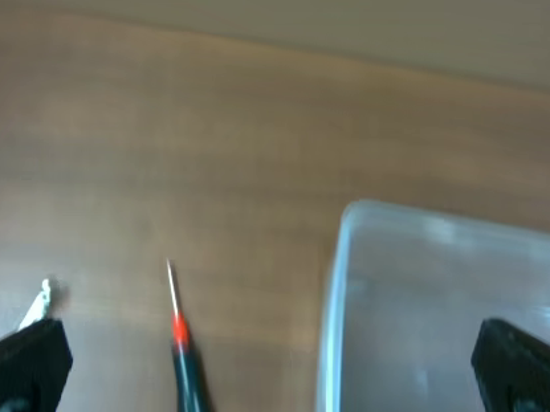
- the metal wrench at (41,297) left-right relation to gripper: left
- pre-approach fingertip alignment for the red-and-black screwdriver at (186,360) (centimetres; positive means right and down): [-7, 19]
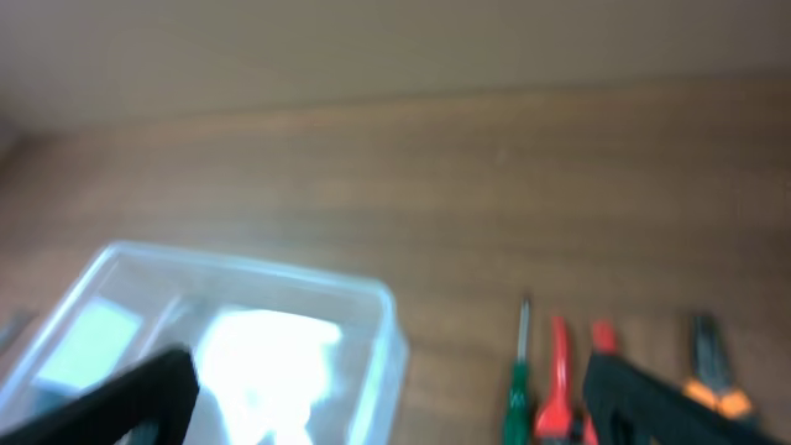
- the green screwdriver at (518,370) left-right relation to gripper: right
